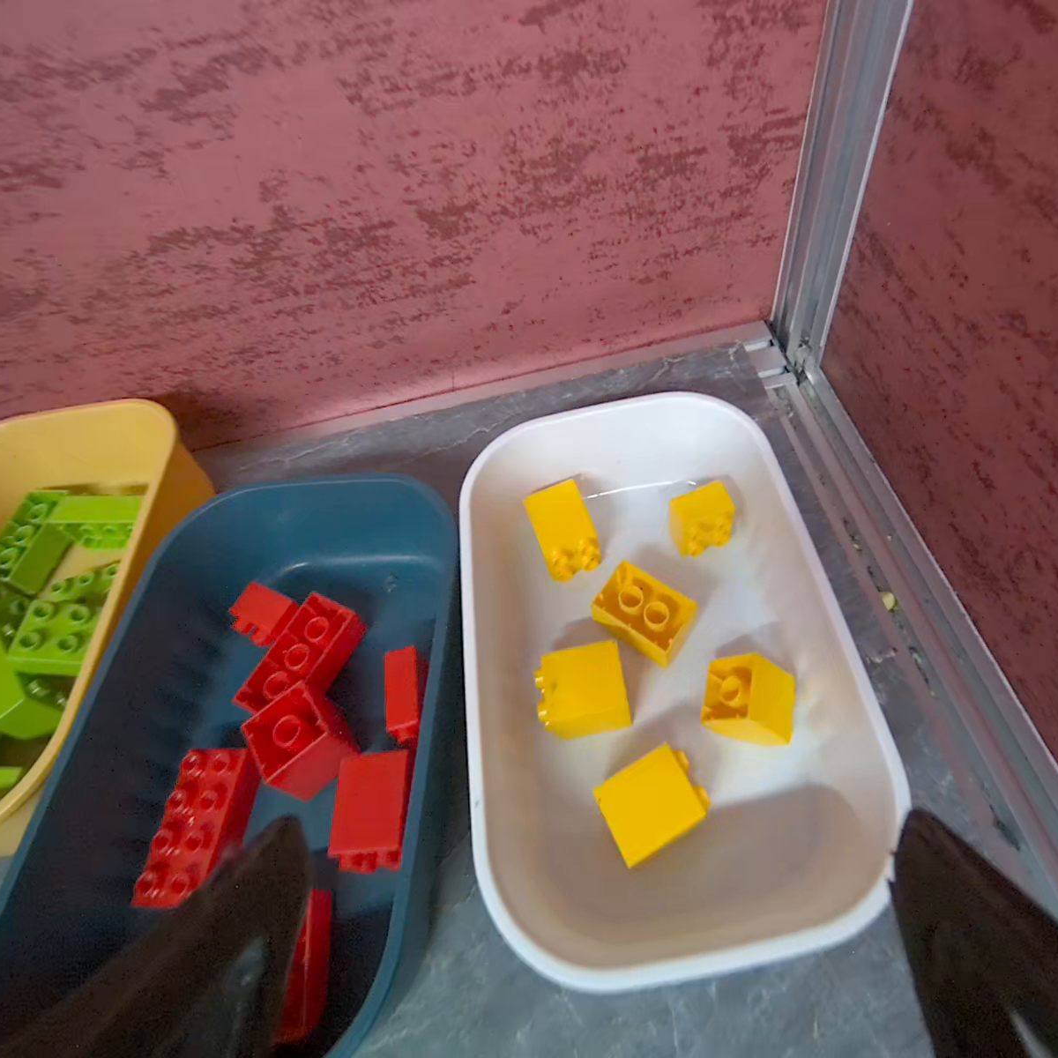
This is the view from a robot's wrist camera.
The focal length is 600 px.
<question>What's the physical length of the white tub located at (635,408)?</question>
<answer>Looks like 24.6 centimetres.</answer>
<question>Before I do anything, I need to know how wide the white tub located at (635,408) is.</question>
<answer>I'd estimate 16.4 centimetres.</answer>
<question>Which is more close to camera, the teal tub located at (304,490) or the yellow-orange tub located at (57,430)?</question>
<answer>That's the teal tub.</answer>
